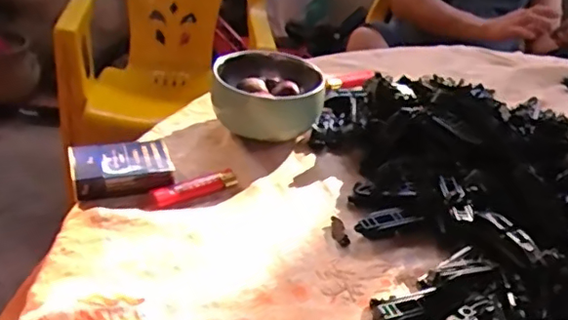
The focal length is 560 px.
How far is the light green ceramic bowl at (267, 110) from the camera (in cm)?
62.0
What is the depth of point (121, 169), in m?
0.505
